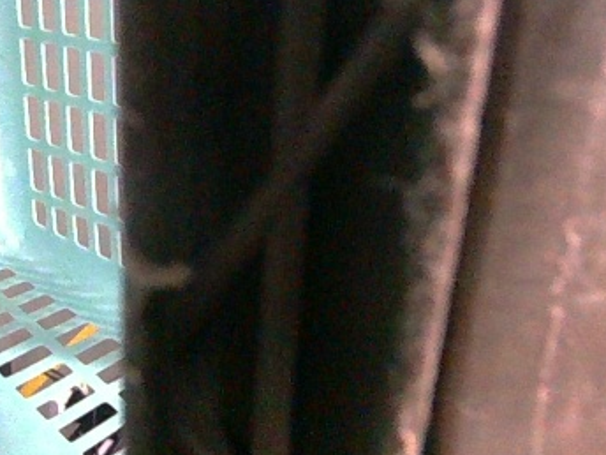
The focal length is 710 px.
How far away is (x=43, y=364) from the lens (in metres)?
0.284

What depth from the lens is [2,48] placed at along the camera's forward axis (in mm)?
309

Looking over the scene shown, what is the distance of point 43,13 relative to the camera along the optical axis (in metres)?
0.293

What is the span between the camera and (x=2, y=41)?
1.008ft

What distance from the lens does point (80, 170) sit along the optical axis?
1.035 feet

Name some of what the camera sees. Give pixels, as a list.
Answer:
- dark handle (254, 196)

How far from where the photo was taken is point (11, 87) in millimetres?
316

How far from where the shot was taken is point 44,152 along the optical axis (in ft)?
1.063
